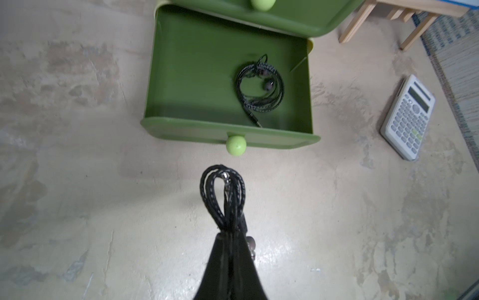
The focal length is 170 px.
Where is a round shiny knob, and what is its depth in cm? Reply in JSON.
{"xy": [236, 145], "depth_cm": 18.2}
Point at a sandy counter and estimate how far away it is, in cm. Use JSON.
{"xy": [77, 207], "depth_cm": 17.2}
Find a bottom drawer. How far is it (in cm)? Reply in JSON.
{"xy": [191, 77], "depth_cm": 22.5}
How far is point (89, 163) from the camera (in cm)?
18.2
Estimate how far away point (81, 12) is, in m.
0.210
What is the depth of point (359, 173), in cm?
28.0
